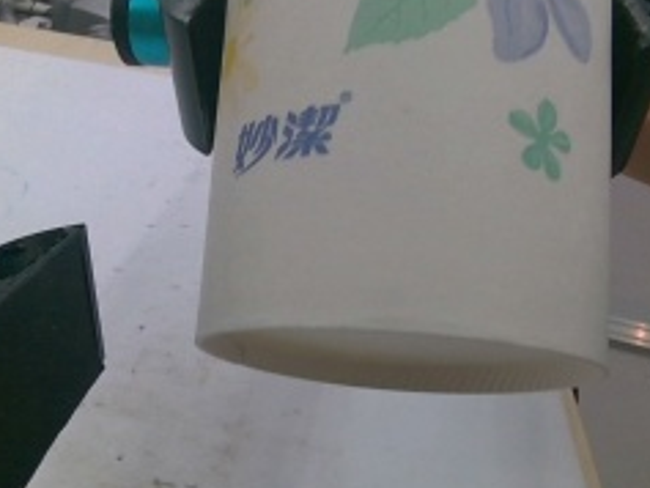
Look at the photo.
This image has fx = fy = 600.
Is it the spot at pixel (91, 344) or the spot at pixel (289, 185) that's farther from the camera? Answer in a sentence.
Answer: Of the spot at pixel (91, 344) and the spot at pixel (289, 185), the camera is farther from the spot at pixel (91, 344).
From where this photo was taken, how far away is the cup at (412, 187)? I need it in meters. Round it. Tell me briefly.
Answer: The depth of the cup at (412, 187) is 0.08 m.
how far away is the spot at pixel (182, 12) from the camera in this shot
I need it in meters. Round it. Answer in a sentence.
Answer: The distance from the camera to the spot at pixel (182, 12) is 0.10 m.
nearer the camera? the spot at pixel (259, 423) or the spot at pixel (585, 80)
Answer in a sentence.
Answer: Of the two, the spot at pixel (259, 423) and the spot at pixel (585, 80), the one nearest the camera is the spot at pixel (585, 80).
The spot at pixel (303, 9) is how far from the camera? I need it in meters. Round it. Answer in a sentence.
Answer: The photo places the spot at pixel (303, 9) at a depth of 0.07 m.
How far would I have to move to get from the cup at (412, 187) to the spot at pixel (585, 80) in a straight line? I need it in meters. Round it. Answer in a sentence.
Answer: The distance of the cup at (412, 187) from the spot at pixel (585, 80) is about 0.03 m.
